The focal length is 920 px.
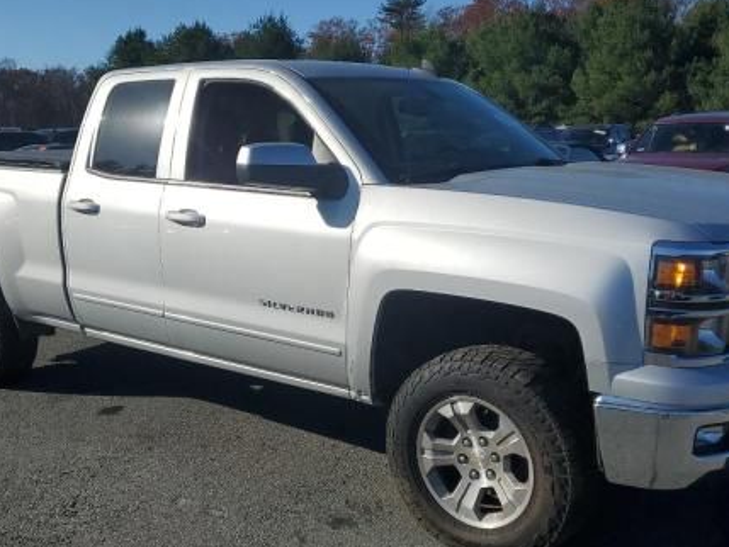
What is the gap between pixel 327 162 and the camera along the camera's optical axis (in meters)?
3.99

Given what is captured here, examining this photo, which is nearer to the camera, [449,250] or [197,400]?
[449,250]

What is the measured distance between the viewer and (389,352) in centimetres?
390

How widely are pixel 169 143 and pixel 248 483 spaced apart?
174cm

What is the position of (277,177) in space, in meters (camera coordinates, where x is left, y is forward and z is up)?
(0.35, 3.70, 0.39)

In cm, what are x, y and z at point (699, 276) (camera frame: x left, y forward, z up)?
(-109, 302, -1)

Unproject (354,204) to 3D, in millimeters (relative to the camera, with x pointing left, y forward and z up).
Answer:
(43, 3821, 285)

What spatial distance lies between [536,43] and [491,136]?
48.4 metres

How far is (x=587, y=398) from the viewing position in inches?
133

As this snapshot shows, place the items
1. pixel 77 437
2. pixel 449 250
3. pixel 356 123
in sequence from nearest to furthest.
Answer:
pixel 449 250
pixel 356 123
pixel 77 437

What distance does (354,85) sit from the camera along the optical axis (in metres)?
4.46

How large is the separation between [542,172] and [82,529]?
2532mm

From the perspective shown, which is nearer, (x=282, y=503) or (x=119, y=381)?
(x=282, y=503)

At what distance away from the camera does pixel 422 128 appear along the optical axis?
4.46 m

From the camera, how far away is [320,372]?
4.05 meters

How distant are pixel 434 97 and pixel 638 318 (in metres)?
2.08

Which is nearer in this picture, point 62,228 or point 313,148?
point 313,148

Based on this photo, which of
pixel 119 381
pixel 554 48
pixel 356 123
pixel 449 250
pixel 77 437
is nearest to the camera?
pixel 449 250

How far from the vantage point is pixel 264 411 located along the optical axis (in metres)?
5.35

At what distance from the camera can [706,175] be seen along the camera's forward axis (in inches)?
165

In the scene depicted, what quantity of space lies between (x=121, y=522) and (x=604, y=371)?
7.08ft

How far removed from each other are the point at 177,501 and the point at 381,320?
4.26 ft

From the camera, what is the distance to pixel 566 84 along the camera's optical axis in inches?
1987
